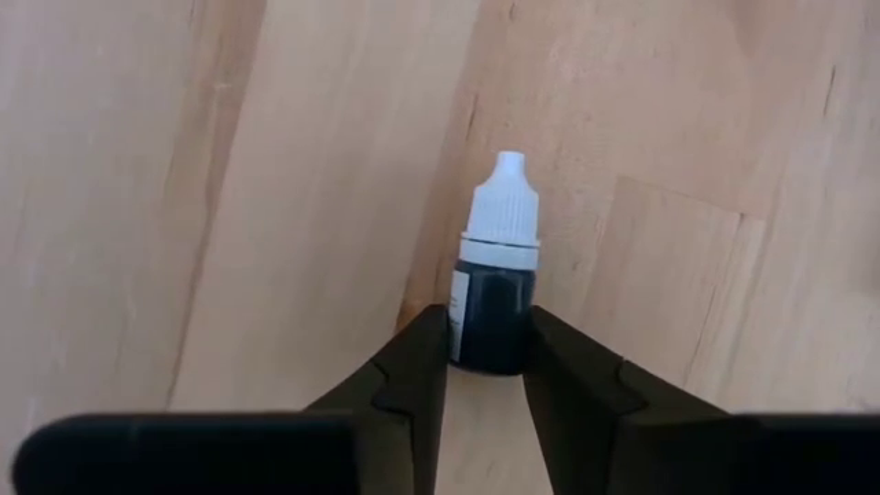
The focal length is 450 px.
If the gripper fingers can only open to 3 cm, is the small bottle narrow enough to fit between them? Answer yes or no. yes
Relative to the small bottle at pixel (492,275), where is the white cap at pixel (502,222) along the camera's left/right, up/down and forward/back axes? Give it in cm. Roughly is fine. right by 0 cm; up by 1 cm; forward by 0 cm
